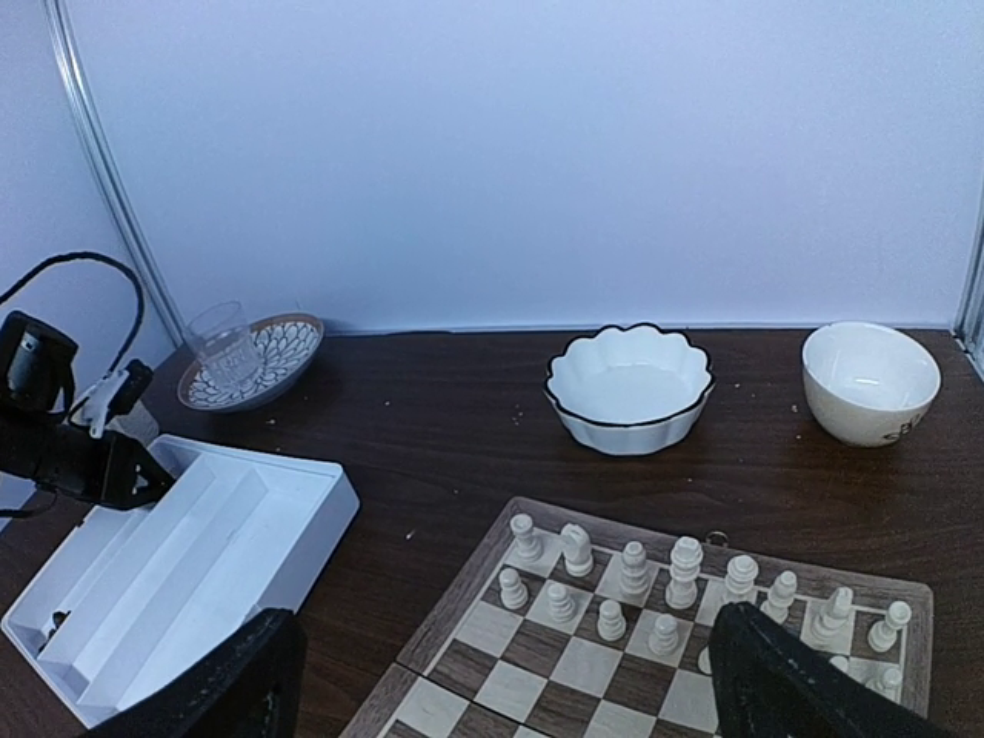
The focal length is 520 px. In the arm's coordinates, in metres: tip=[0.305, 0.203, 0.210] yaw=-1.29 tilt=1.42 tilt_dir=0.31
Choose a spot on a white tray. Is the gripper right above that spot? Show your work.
White tray: pixel (111, 654)
Going straight down, the gripper lands: below the image
Gap right in the image: about -0.328 m
Gap up in the image: about 0.063 m
Image right, in the arm's axes = (cos(yaw), sin(yaw)) = (cos(-1.29), sin(-1.29)) = (0.277, -0.961)
Image up, in the arm's axes = (-sin(yaw), cos(yaw)) = (0.961, 0.277)
Move = gap right * image right + gap up * image up = -0.328 * (0.277, -0.961) + 0.063 * (0.961, 0.277) = (-0.030, 0.333) m
Goal = tip + move = (0.305, 0.203) + (-0.030, 0.333) = (0.275, 0.536) m
Length of the move = sqrt((-0.030)^2 + 0.333^2) = 0.334 m
Lined up (within 0.02 m)? 0.334 >= 0.02, so no
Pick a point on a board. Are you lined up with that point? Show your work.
Board: pixel (486, 669)
Going straight down, the gripper lands: below the image
Gap right in the image: about -0.048 m
Gap up in the image: about 0.074 m
Image right, in the arm's axes = (cos(yaw), sin(yaw)) = (cos(-1.29), sin(-1.29)) = (0.277, -0.961)
Image up, in the arm's axes = (-sin(yaw), cos(yaw)) = (0.961, 0.277)
Move = gap right * image right + gap up * image up = -0.048 * (0.277, -0.961) + 0.074 * (0.961, 0.277) = (0.058, 0.067) m
Goal = tip + move = (0.305, 0.203) + (0.058, 0.067) = (0.363, 0.270) m
Length of the move = sqrt(0.058^2 + 0.067^2) = 0.089 m
Lined up (within 0.02 m)? 0.089 >= 0.02, so no
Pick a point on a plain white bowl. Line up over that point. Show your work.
Plain white bowl: pixel (626, 388)
Going straight down, the gripper lands: below the image
Gap right in the image: about 0.072 m
Gap up in the image: about 0.326 m
Image right, in the arm's axes = (cos(yaw), sin(yaw)) = (cos(-1.29), sin(-1.29)) = (0.277, -0.961)
Image up, in the arm's axes = (-sin(yaw), cos(yaw)) = (0.961, 0.277)
Move = gap right * image right + gap up * image up = 0.072 * (0.277, -0.961) + 0.326 * (0.961, 0.277) = (0.333, 0.021) m
Goal = tip + move = (0.305, 0.203) + (0.333, 0.021) = (0.638, 0.224) m
Length of the move = sqrt(0.333^2 + 0.021^2) = 0.334 m
Lined up to begin with (within 0.02 m)? 0.334 >= 0.02, so no
